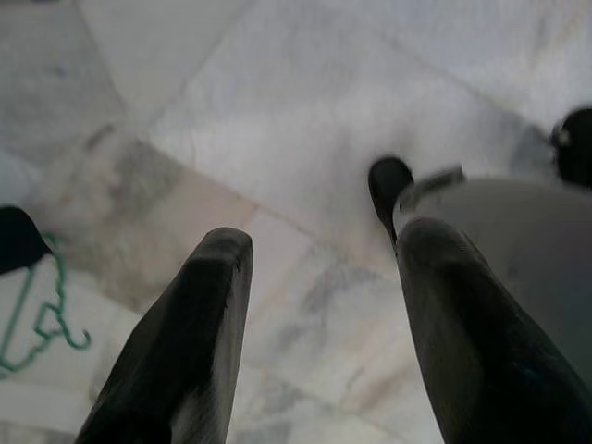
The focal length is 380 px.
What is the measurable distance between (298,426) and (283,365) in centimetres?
14.0

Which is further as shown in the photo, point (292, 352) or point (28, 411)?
point (28, 411)

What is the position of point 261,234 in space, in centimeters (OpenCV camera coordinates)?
(-6.4, 2.2, 64.7)

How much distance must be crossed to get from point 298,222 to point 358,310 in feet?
0.621

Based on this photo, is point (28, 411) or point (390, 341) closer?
point (390, 341)

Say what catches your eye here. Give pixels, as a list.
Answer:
- thin green wire hanger (42, 319)

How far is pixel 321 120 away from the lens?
59.9 cm

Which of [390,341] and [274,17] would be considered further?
[390,341]

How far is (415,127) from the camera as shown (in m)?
0.591

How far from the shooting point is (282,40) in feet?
1.900

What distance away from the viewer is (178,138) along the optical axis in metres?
0.621

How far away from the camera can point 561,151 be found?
1.822ft

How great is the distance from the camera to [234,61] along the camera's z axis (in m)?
0.590

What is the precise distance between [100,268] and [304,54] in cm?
52.0

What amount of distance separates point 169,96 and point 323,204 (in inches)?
11.99

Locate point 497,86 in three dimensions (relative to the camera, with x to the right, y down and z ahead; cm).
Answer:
(30.2, -20.6, 57.2)

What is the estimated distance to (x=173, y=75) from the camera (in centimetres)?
60.1

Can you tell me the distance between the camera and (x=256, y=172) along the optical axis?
0.624m
